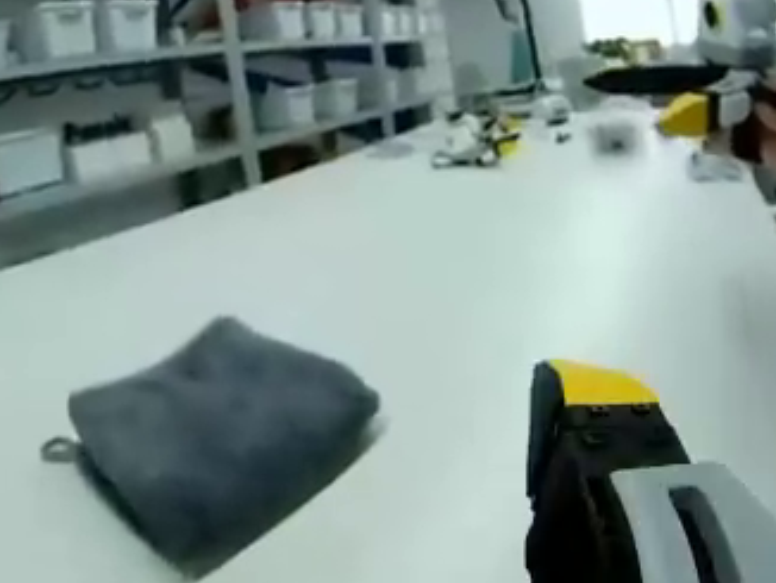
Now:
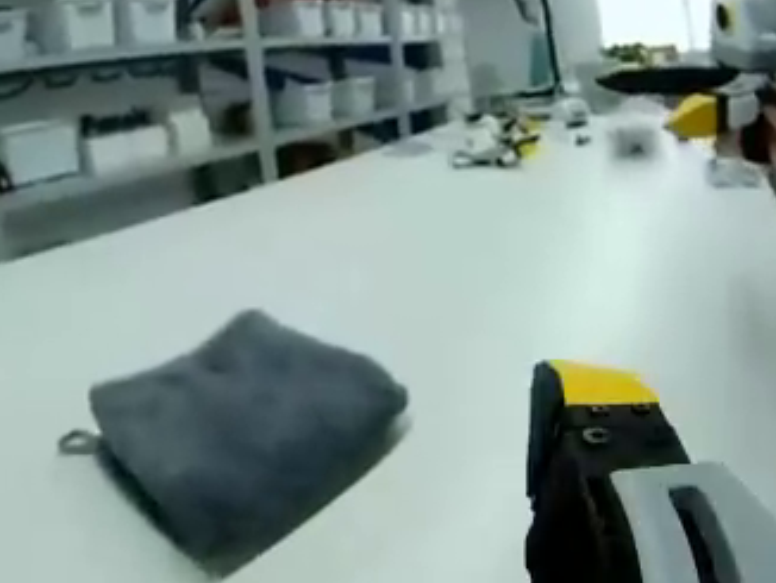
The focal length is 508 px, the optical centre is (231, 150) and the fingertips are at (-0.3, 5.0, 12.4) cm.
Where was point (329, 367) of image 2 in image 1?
[301, 373]
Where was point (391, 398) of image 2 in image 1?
[362, 403]
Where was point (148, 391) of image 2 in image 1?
[127, 398]
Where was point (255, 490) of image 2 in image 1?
[229, 494]
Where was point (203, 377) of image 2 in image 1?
[180, 383]
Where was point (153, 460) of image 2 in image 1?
[132, 465]
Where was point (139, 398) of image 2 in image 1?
[118, 405]
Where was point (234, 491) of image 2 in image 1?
[209, 495]
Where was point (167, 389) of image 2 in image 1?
[146, 395]
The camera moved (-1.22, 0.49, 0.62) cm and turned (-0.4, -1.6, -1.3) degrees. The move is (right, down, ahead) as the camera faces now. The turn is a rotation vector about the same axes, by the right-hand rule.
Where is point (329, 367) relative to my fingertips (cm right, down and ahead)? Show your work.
Same point in image 1: (301, 373)
Lens distortion: too large to triangulate
Depth ≈ 34.3 cm
Right of the camera ≈ 7.2 cm
Down from the camera ≈ 15.9 cm
From the fingertips = (right, down, depth) - fingertips = (7.2, 15.9, 34.3) - (-0.3, 5.0, 12.4) = (7.5, 10.9, 21.9) cm
Between the fingers? no
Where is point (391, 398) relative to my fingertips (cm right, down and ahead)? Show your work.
Same point in image 1: (362, 403)
Lens distortion: too large to triangulate
Depth ≈ 31.6 cm
Right of the camera ≈ 11.4 cm
Down from the camera ≈ 17.6 cm
From the fingertips = (right, down, depth) - fingertips = (11.4, 17.6, 31.6) - (-0.3, 5.0, 12.4) = (11.7, 12.6, 19.2) cm
Between the fingers? no
